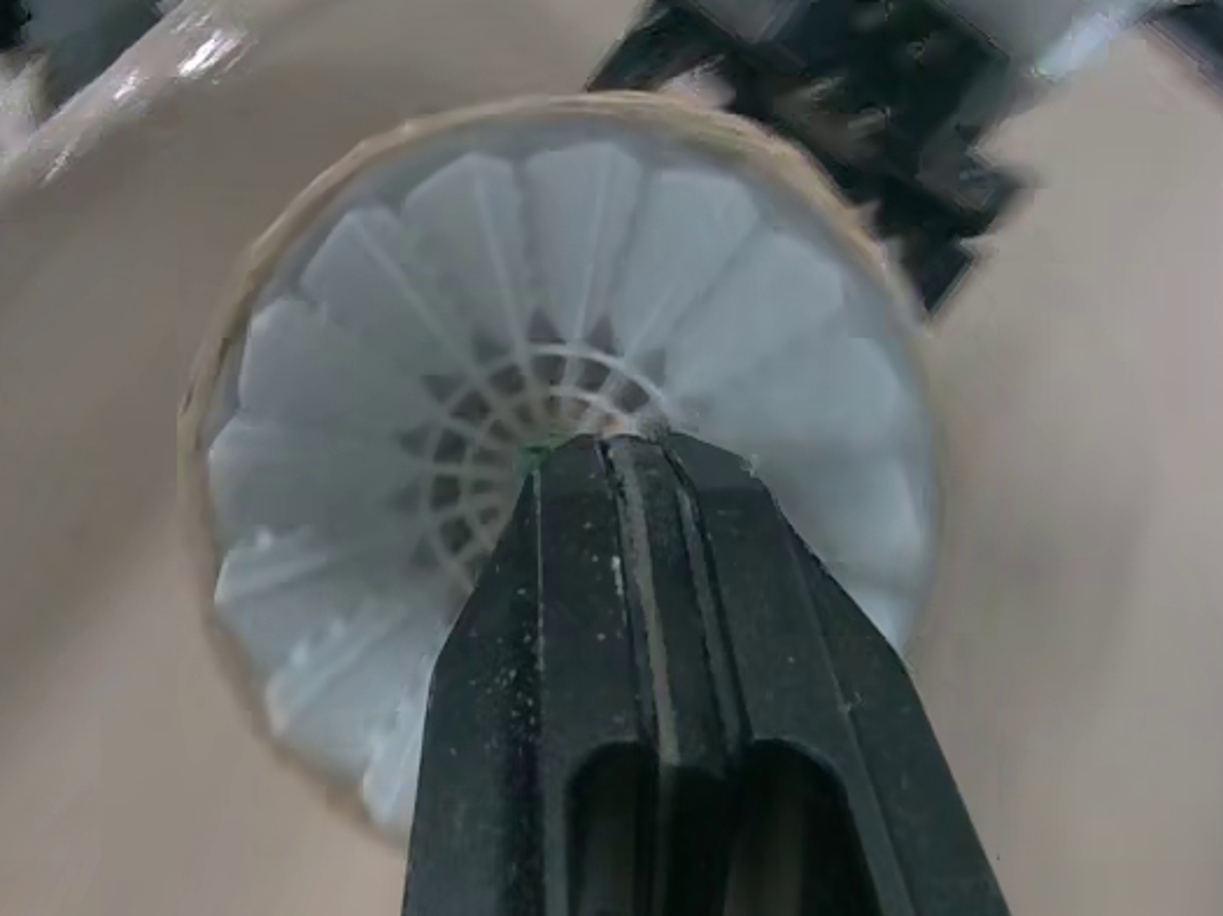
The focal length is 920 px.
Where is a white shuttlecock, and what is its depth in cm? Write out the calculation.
Pixel: (481, 327)
Opposite edges: (203, 555), (908, 293)
Apparent size = √((908 - 203)² + (555 - 293)²) = 752 px
Real size ≈ 8.4 cm
Depth = focal length · real size / apparent size = 920 · 8.4 / 752 = 10.3 cm
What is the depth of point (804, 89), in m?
0.155
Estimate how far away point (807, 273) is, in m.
0.101
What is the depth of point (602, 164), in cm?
10.3
